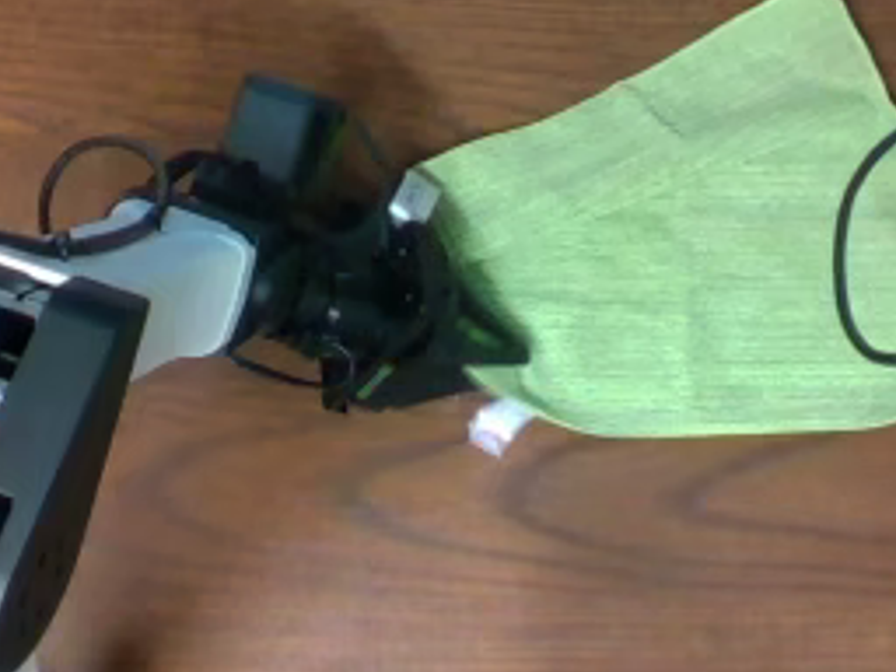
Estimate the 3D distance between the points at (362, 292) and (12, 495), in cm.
35.3
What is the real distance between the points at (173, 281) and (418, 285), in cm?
21.7
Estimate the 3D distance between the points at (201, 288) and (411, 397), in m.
0.225
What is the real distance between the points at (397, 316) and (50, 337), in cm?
34.2
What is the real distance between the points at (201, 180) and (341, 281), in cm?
9.1
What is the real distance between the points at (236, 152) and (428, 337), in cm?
14.4
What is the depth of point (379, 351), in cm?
83.4
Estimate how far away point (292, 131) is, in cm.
77.8
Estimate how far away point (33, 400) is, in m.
0.494
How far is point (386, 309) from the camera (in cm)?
83.1
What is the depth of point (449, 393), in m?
0.879
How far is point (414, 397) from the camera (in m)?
0.863
